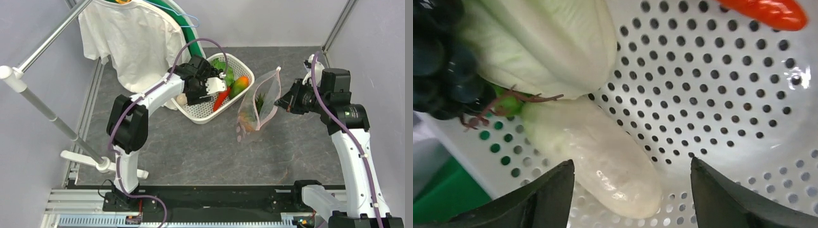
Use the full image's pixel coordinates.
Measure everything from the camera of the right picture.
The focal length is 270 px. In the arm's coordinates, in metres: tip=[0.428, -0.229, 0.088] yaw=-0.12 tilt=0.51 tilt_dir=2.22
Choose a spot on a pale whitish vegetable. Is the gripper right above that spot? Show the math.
Pale whitish vegetable: pixel (610, 165)
Where the gripper would land: (665, 114)
Offset right in the picture ~ -0.025 m
Offset up in the picture ~ -0.022 m
Picture right, in the arm's axes = (cos(yaw), sin(yaw)) = (cos(-0.12), sin(-0.12)) = (0.993, -0.120)
Picture up, in the arm's axes = (-sin(yaw), cos(yaw)) = (0.120, 0.993)
Move = offset right * picture right + offset up * picture up = -0.025 * (0.993, -0.120) + (-0.022) * (0.120, 0.993) = (-0.027, -0.019) m
Target = tip + move = (0.428, -0.229) + (-0.027, -0.019) = (0.401, -0.248) m
Length of the move = sqrt((-0.027)**2 + (-0.019)**2) = 0.033 m
Lined up (within 0.02 m)? 0.033 >= 0.02, so no
